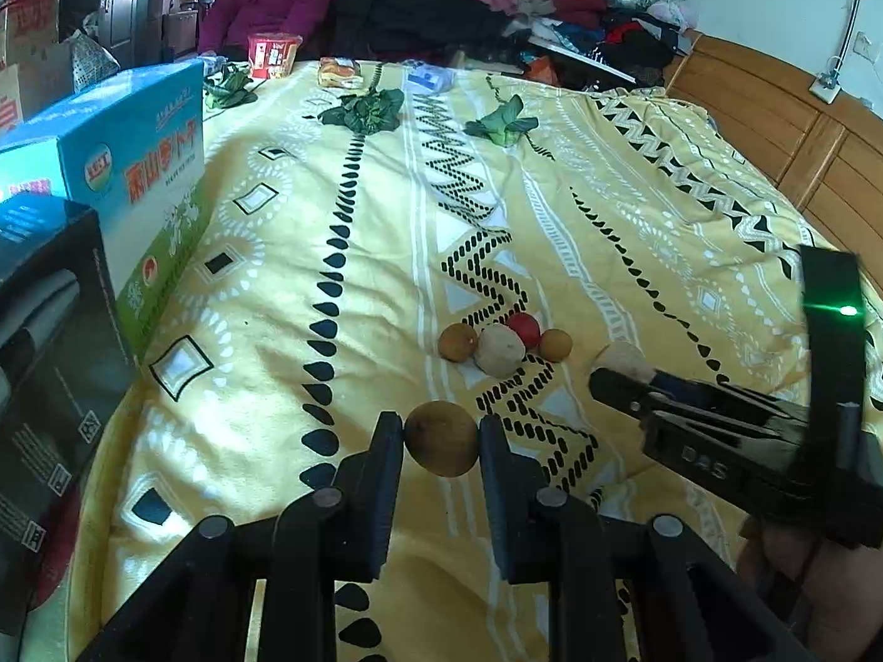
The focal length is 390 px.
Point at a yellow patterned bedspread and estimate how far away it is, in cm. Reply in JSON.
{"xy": [332, 265], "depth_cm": 28.3}
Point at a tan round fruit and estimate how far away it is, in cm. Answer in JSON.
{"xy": [440, 432], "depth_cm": 11.2}
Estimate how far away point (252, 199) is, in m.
0.314
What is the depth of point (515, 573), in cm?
6.3
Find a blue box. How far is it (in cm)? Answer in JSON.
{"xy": [151, 161], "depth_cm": 16.8}
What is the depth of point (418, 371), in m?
0.237
